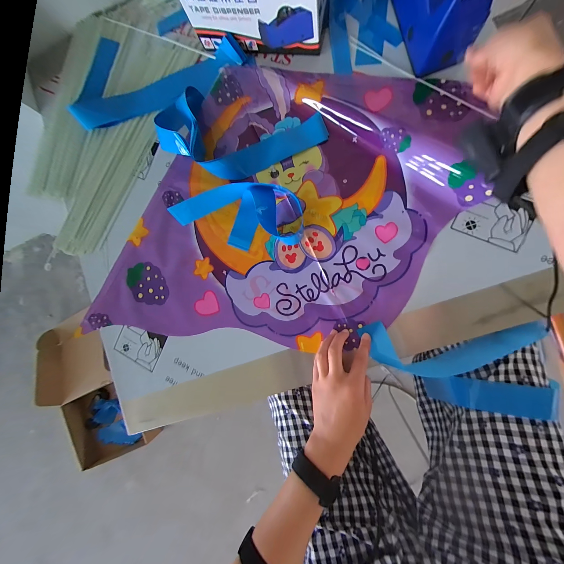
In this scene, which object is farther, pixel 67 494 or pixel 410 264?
pixel 67 494

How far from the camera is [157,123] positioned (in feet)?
1.312

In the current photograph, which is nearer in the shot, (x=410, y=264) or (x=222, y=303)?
(x=410, y=264)

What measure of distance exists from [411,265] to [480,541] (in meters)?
0.361

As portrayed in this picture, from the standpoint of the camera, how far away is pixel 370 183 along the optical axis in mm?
375

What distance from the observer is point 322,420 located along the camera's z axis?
0.324 metres

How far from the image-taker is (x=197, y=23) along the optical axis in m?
0.384

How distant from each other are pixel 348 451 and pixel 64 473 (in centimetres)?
126.8

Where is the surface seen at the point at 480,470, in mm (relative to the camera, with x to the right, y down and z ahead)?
(270, 256, 323)

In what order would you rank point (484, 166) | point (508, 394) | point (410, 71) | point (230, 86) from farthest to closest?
point (230, 86)
point (410, 71)
point (508, 394)
point (484, 166)

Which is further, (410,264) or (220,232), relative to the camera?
(220,232)

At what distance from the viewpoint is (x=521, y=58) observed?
0.233 meters

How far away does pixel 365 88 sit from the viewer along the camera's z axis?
38.1 centimetres

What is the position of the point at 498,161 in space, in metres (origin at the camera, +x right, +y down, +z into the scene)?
(0.228, -0.127, 0.250)

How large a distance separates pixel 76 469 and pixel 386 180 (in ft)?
4.847

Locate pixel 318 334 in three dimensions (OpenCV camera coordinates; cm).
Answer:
(6.0, 8.6, 38.7)

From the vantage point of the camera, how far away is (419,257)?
0.357 meters

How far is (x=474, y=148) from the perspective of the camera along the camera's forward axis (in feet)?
0.873

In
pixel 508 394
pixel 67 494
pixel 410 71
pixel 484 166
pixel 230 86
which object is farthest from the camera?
pixel 67 494

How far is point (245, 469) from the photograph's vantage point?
99.6 centimetres

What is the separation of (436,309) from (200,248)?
474 millimetres

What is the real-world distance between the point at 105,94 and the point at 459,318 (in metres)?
0.812

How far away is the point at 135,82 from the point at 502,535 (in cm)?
90.0
